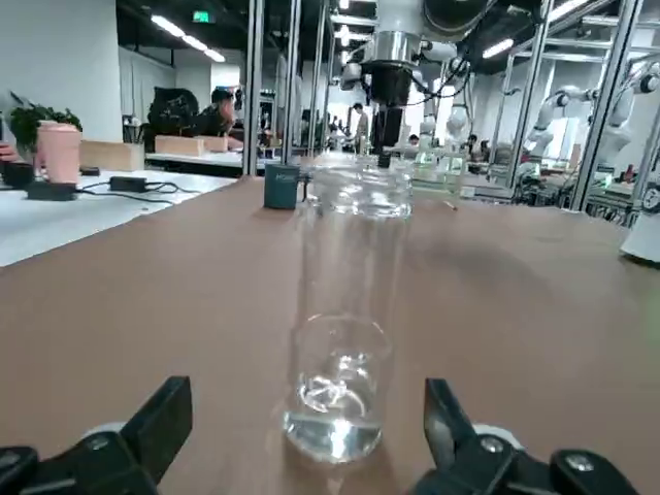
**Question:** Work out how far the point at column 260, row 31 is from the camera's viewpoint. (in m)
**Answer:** 1.317 metres.

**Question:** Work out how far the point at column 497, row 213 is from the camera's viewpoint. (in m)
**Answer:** 1.168 metres.

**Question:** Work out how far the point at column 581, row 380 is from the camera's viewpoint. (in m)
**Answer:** 0.333 metres.

